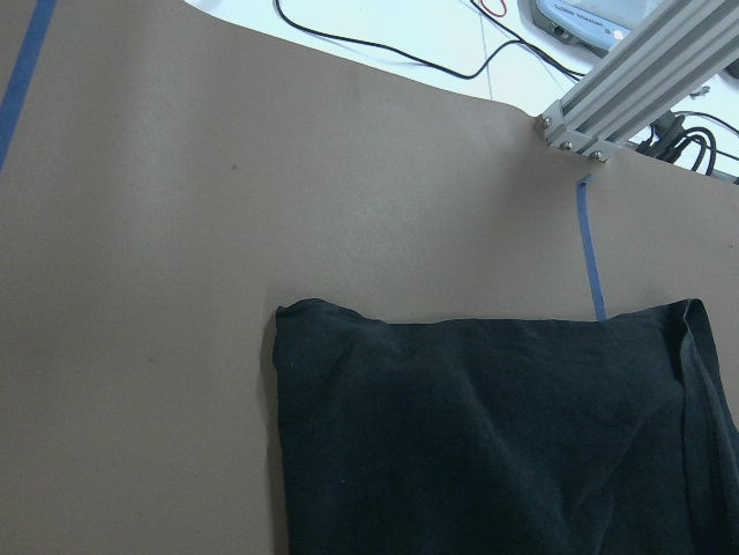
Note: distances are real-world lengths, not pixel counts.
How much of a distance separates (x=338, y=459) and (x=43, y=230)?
0.190m

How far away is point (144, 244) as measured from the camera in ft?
0.942

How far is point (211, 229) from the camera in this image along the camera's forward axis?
1.003 feet

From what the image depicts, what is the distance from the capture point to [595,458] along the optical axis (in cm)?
34.9

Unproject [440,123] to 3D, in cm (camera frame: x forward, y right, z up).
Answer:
(41.2, 5.4, 12.1)

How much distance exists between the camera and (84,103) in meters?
0.303

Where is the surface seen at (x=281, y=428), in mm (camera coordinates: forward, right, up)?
(280, -46, -77)

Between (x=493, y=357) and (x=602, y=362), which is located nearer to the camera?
(x=493, y=357)

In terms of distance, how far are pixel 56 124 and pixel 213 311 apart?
134mm

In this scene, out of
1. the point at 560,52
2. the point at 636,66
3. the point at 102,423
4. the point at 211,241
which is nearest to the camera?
the point at 102,423

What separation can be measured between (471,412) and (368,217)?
138 millimetres

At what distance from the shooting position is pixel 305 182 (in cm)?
34.3

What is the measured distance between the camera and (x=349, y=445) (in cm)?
28.7

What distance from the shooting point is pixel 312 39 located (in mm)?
541

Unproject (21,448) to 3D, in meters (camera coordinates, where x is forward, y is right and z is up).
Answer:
(0.232, -0.151, -0.073)

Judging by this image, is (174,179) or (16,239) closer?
(16,239)

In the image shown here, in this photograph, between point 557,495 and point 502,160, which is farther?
point 502,160

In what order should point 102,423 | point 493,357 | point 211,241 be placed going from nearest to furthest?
point 102,423
point 211,241
point 493,357

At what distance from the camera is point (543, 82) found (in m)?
0.669

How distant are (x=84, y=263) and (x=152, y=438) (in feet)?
0.312

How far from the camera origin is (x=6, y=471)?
227 millimetres

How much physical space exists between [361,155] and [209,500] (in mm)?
233

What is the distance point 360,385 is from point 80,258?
0.159m
